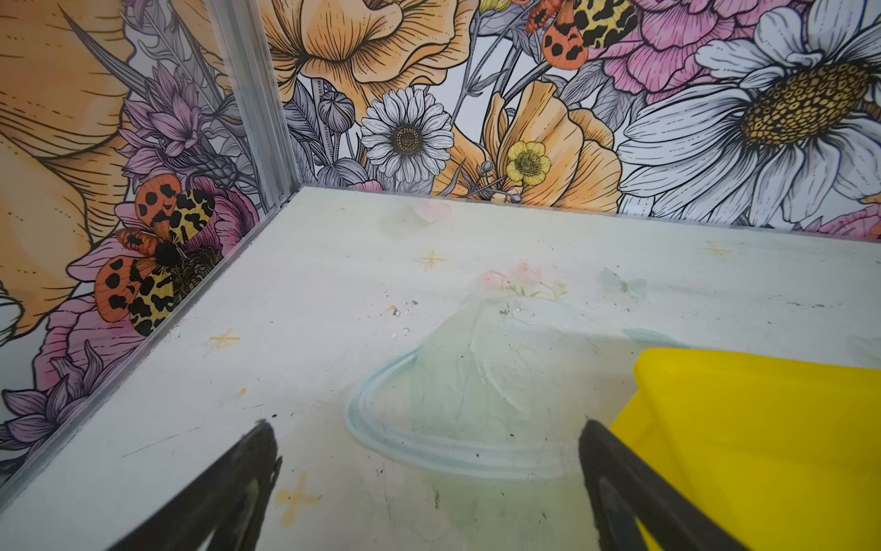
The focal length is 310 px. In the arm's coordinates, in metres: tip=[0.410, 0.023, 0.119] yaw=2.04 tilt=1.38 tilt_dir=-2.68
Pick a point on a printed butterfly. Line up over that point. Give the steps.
Printed butterfly: pixel (133, 283)
Going straight down, the gripper lands at: (423, 548)
Error right in the image ≈ -0.269 m
Error up in the image ≈ 0.177 m
Image right, in the arm's axes = (cos(yaw), sin(yaw)) = (cos(2.04), sin(2.04)) = (-0.452, 0.892)
Image up, in the arm's axes = (-sin(yaw), cos(yaw)) = (-0.892, -0.452)
Move = error right · image right + error up · image up = -0.269 · (-0.452, 0.892) + 0.177 · (-0.892, -0.452) = (-0.036, -0.320) m
Goal = tip + move = (0.410, 0.023) + (-0.036, -0.320) = (0.374, -0.297) m
Distance to move = √((-0.036)² + (-0.320)²) = 0.322 m
Lined up already (within 0.02 m)? 0.322 ≥ 0.02, so no
